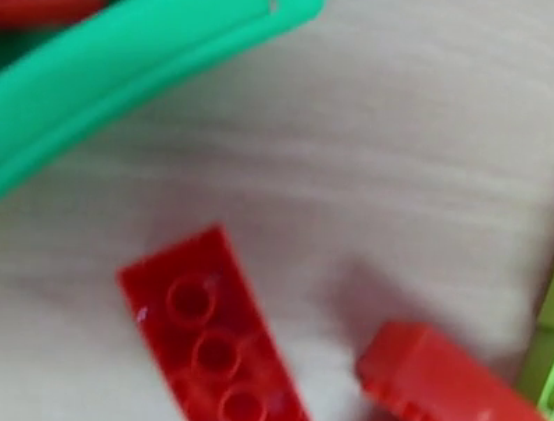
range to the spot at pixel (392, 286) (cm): 18.6
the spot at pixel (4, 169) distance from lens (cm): 13.6
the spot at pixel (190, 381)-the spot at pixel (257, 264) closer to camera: spot at pixel (190, 381)
